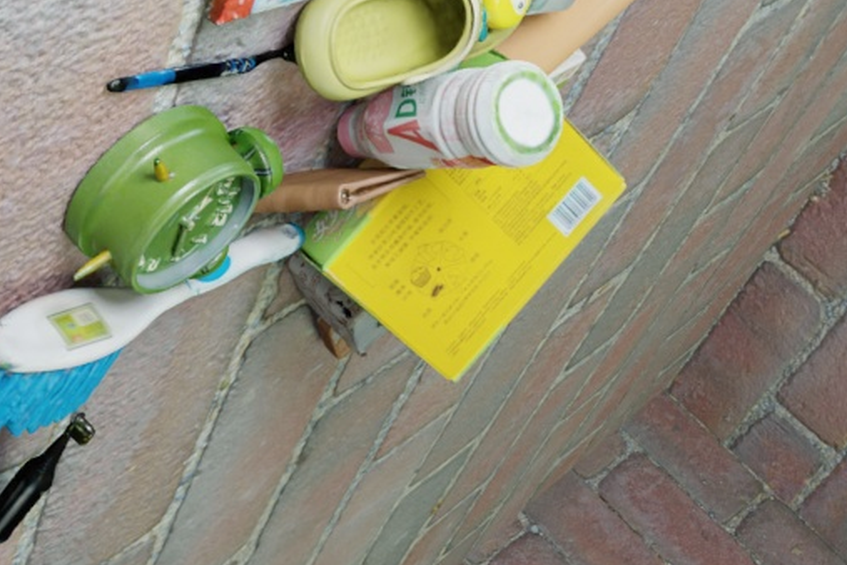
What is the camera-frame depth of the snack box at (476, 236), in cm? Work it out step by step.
Edges: (305, 303), (625, 181)
Real size parallel to the image plane ≈ 26.1 cm
Size in the image = √((625 − 305)² + (303 − 181)²) = 342 px
Focal length ≈ 1530 px
Depth = focal length × real size / size in the image = 1530 × 26.1 / 342 = 116.8 cm
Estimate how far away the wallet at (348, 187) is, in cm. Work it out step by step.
Edges: (255, 212), (420, 174)
Real size parallel to the image plane ≈ 11.8 cm
Size in the image = √((420 − 255)² + (212 − 174)²) = 169 px
Depth = focal length × real size / size in the image = 1530 × 11.8 / 169 = 106.8 cm
